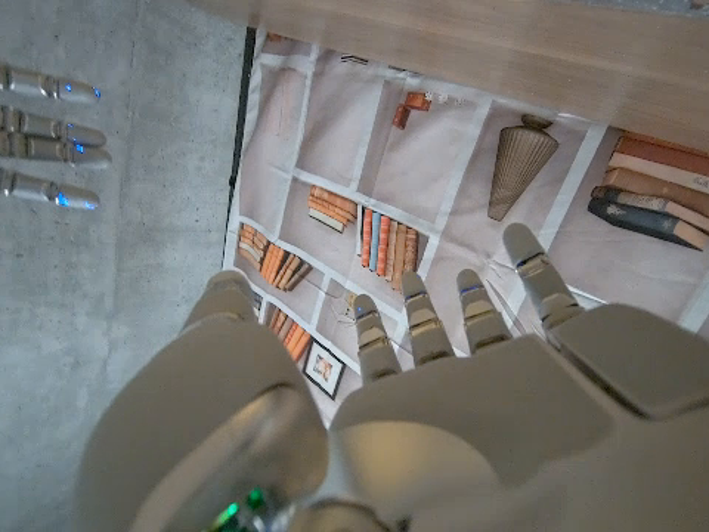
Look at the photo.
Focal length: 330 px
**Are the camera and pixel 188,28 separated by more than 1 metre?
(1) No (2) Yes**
1

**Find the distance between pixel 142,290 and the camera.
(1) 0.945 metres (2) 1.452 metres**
1

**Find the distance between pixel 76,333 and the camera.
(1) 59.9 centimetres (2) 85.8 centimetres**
2

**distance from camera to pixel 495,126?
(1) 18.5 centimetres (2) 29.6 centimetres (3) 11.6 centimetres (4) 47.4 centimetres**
4

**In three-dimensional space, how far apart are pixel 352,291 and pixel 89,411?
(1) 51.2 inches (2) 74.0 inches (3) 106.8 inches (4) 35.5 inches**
4

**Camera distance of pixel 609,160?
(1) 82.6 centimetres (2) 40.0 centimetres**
2

